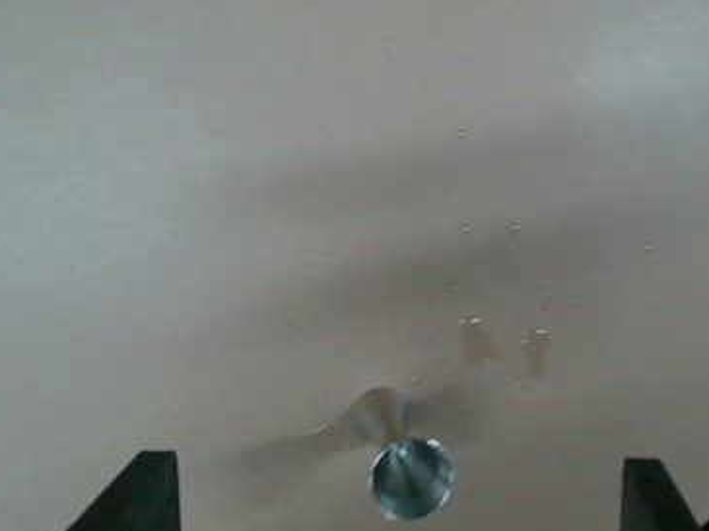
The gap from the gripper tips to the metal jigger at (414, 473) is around 28 centimetres.
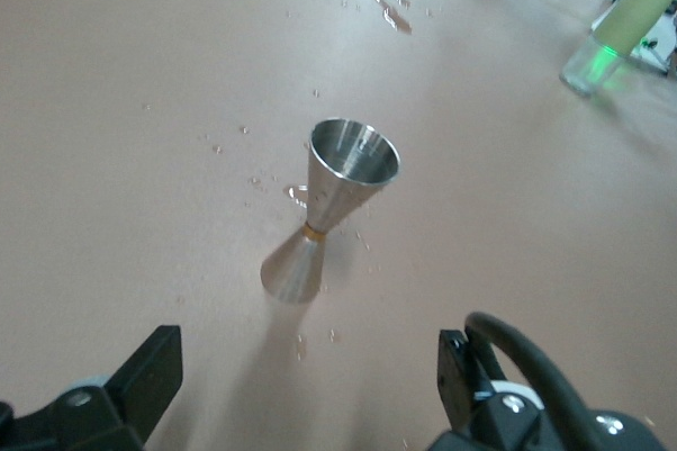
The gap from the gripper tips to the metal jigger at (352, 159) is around 11 centimetres.
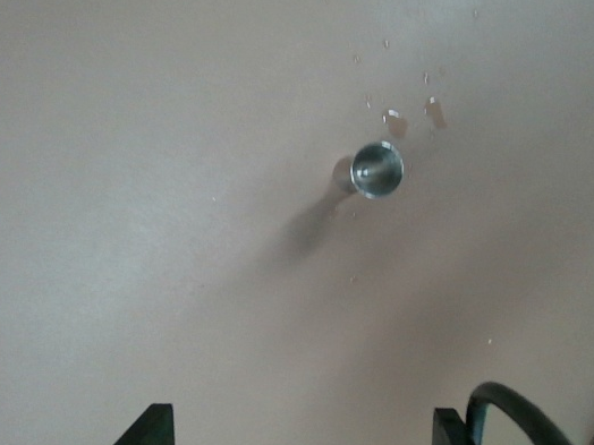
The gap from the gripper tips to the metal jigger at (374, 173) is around 28 centimetres.
